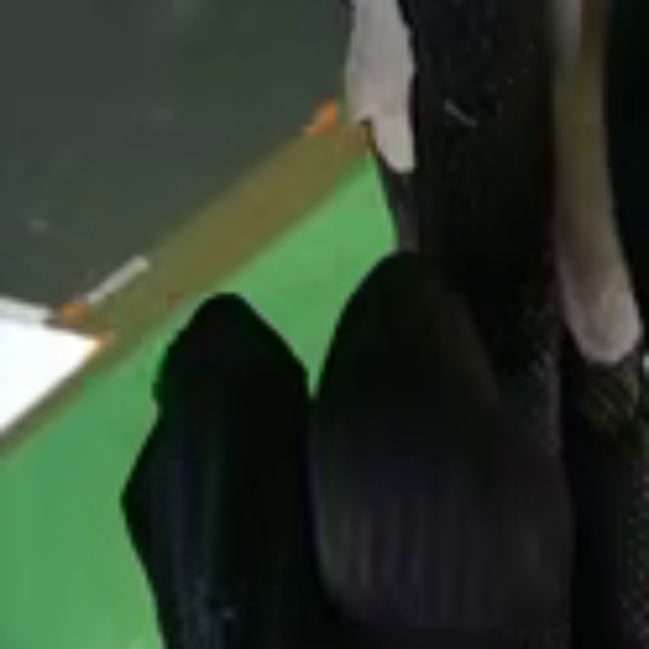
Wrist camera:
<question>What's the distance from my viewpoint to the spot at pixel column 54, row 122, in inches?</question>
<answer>6.4 inches or so.</answer>
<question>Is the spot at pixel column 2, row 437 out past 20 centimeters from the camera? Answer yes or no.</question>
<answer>Yes.</answer>
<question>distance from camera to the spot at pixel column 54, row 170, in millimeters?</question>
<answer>I'd say 178 millimeters.</answer>
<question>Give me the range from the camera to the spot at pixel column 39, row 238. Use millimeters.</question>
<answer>204 millimeters from the camera.</answer>
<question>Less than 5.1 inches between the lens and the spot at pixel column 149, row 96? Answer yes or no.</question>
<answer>No.</answer>
